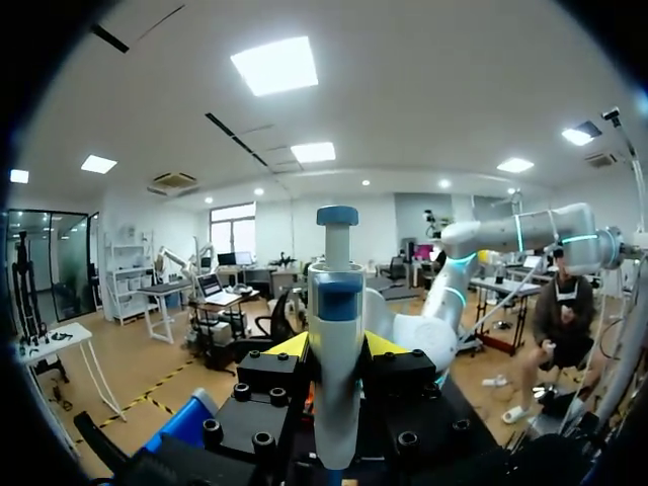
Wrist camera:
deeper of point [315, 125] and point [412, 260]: point [412, 260]
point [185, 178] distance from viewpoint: 308 centimetres
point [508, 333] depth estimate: 204 centimetres
